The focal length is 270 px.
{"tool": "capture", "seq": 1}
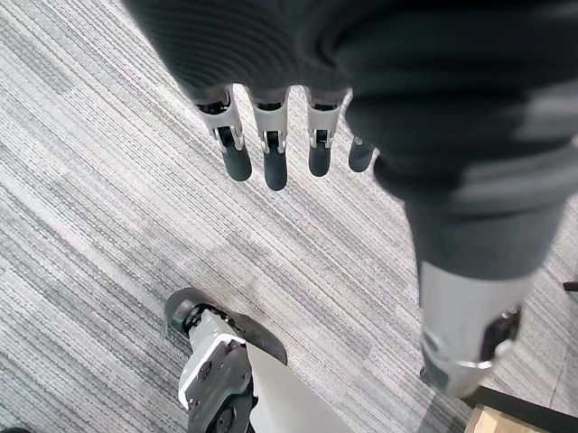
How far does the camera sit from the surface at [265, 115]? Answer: It's about 11.6 cm away.
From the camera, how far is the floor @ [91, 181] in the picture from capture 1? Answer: I'd say 39.8 cm.
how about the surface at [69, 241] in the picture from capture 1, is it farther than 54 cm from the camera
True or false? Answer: False
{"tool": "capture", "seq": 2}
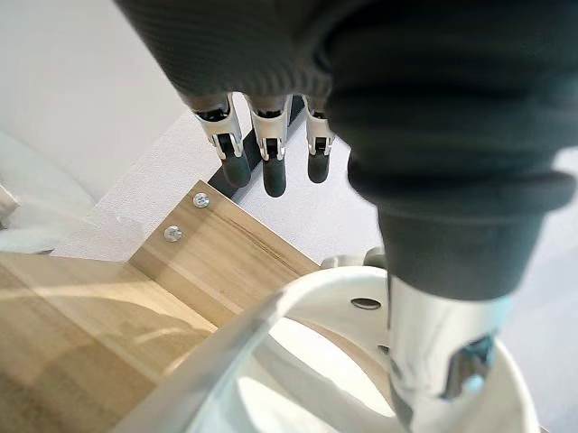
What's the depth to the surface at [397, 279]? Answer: About 6.1 cm from the camera.
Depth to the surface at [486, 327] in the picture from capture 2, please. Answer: The depth is 6.0 cm.
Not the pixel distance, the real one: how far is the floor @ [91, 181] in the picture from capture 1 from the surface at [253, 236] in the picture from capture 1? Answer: My estimate is 24.7 cm.
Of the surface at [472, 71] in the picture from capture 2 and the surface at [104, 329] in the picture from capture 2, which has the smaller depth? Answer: The surface at [472, 71] in the picture from capture 2.
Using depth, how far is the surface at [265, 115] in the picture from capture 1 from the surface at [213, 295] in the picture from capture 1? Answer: 34.0 cm or so.
